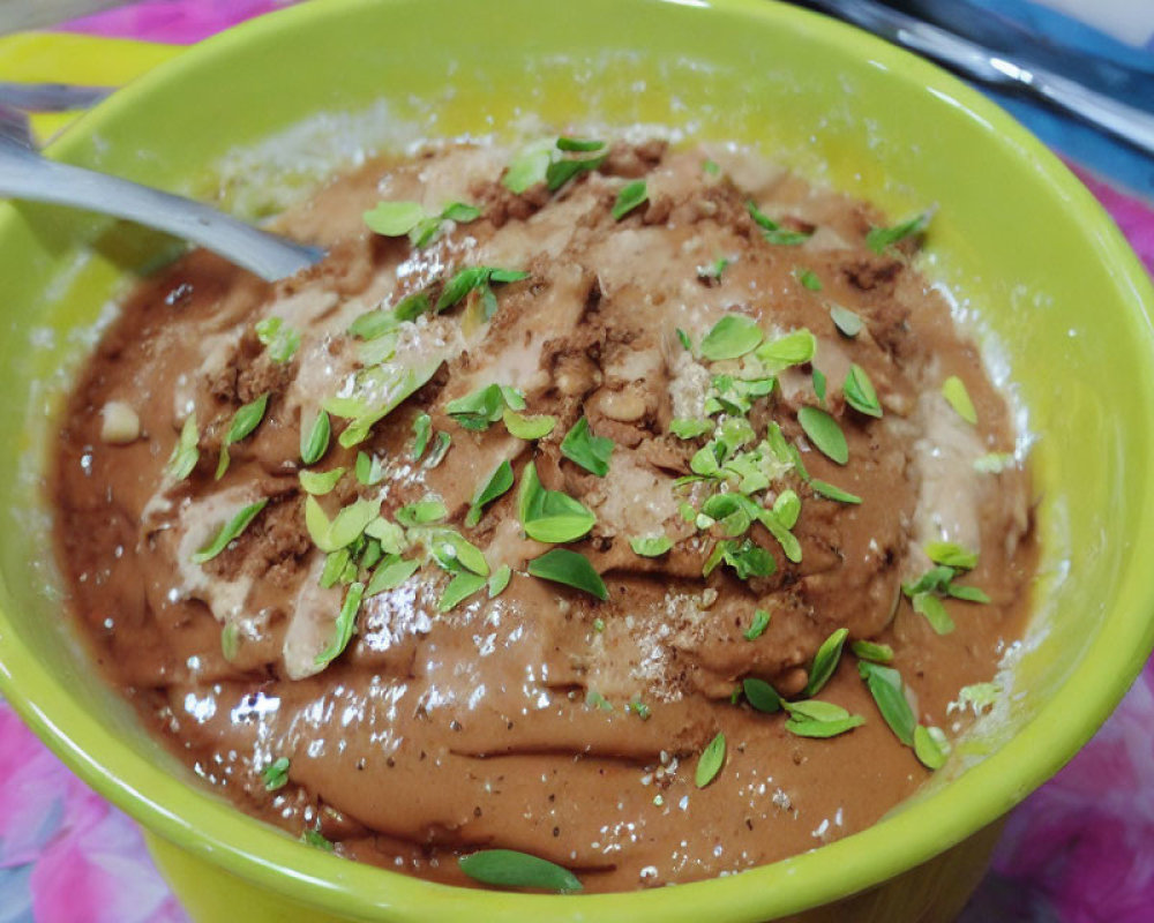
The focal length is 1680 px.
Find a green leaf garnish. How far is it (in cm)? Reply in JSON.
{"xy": [517, 871], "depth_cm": 22.9}
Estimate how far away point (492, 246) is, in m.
0.283
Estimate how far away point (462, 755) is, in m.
0.237
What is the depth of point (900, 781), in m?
0.239
